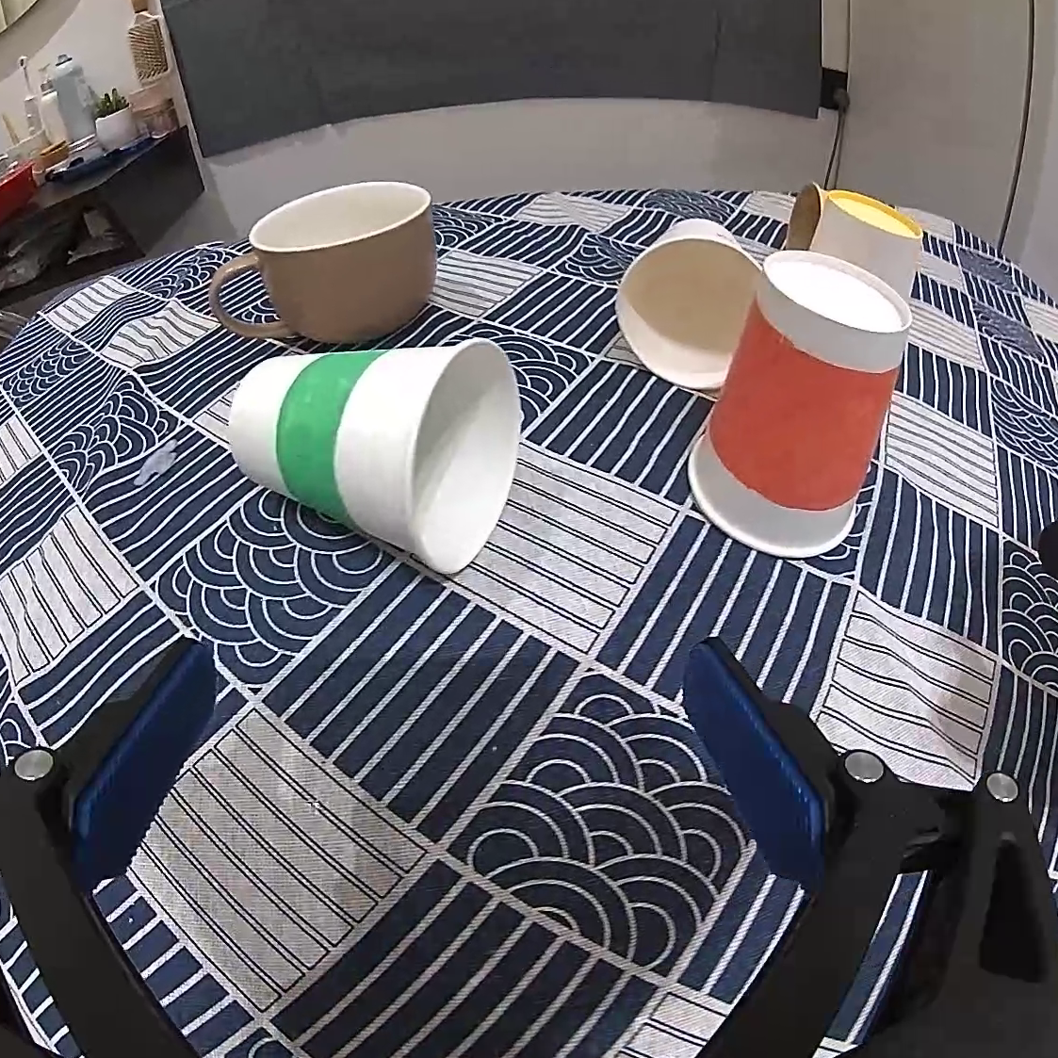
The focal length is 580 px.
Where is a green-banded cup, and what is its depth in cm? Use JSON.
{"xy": [373, 452], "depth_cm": 16.5}
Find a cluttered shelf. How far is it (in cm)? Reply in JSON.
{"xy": [35, 213], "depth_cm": 62.0}
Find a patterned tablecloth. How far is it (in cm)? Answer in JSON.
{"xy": [411, 697], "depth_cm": 17.2}
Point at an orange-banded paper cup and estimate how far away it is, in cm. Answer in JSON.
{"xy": [797, 405], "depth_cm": 15.5}
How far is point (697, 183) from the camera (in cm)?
92.0
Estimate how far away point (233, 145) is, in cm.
84.5
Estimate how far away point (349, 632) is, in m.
0.19
